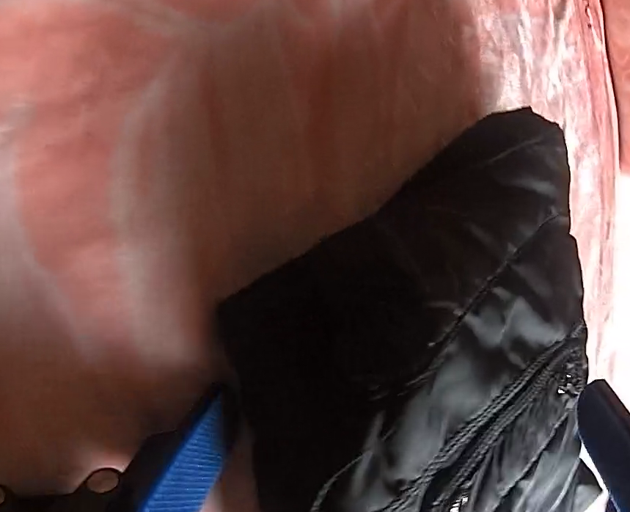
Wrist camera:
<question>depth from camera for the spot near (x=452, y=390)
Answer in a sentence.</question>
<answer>The camera is 11.5 centimeters from the spot near (x=452, y=390).</answer>
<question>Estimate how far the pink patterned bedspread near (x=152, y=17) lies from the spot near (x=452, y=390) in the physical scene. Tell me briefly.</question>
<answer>Just about 12.2 centimeters.</answer>
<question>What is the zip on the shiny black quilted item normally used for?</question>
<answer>Opening and closing it</answer>
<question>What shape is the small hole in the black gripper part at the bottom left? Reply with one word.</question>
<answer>Round</answer>
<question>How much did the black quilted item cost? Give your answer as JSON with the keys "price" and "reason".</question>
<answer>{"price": null, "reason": "The photo can't show what it cost."}</answer>
